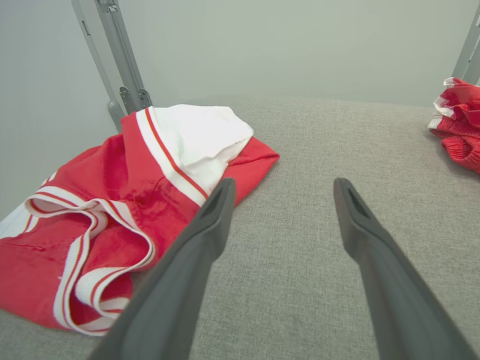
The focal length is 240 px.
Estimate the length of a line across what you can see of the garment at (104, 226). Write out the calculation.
Real span ~ 26.1 cm
Edge pixels: (15, 313), (228, 108)
Span in pixels = sqrt((228 - 15)**2 + (313 - 108)**2) = 296 px
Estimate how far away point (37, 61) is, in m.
0.51
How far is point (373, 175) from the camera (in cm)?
26.3
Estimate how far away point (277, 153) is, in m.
0.28
